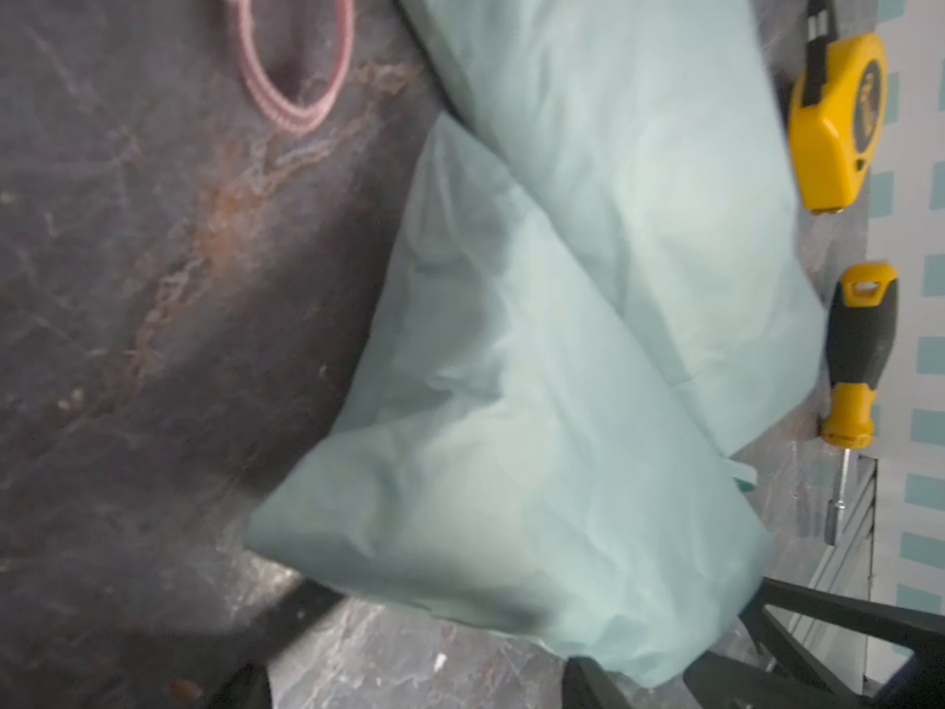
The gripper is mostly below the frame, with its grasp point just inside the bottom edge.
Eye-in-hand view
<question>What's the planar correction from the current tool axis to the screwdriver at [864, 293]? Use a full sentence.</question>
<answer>It's 26.4 centimetres right and 2.3 centimetres up in the gripper's frame.</answer>
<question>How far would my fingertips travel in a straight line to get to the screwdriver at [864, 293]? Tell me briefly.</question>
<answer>Distance from the fingertips to the screwdriver at [864, 293]: 34.4 centimetres.</answer>
